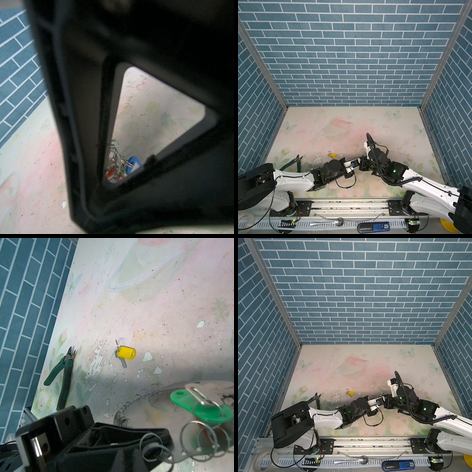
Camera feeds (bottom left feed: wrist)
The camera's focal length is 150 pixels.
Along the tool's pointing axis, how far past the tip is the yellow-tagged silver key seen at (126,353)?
23.2 centimeters
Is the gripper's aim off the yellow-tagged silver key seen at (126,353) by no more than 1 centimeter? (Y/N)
N
